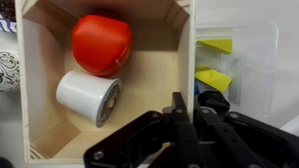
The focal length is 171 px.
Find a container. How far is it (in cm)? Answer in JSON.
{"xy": [272, 60], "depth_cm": 33.6}
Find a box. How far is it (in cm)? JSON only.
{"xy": [152, 72], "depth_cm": 19.2}
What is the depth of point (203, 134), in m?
0.113
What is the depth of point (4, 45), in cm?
36.2
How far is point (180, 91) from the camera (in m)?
0.167
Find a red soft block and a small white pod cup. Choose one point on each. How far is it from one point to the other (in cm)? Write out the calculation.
Red soft block: pixel (100, 44), depth ≈ 14.3 cm
Small white pod cup: pixel (81, 92), depth ≈ 15.2 cm
Difference across the image ≈ 4.5 cm
Depth difference = 15.2 − 14.3 = 0.9 cm
Straight-line distance = √(difference across the image² + depth difference²) = √(4.5² + 0.9²) = 4.6 cm
